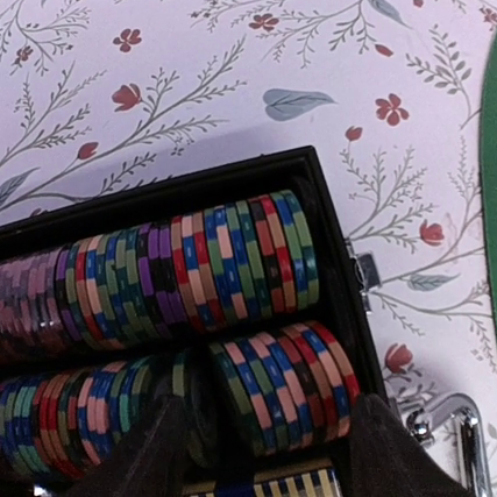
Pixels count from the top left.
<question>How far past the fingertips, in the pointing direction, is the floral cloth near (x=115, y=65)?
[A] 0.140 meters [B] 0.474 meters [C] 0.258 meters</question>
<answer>A</answer>
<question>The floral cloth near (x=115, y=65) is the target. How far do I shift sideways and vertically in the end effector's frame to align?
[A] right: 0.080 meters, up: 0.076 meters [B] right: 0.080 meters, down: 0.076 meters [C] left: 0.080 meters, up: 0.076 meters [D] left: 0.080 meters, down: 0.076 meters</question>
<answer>C</answer>
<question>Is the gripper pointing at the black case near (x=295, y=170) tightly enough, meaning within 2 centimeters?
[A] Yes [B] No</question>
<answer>B</answer>
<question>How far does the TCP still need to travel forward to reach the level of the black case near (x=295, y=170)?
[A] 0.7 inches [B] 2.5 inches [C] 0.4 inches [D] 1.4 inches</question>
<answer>B</answer>
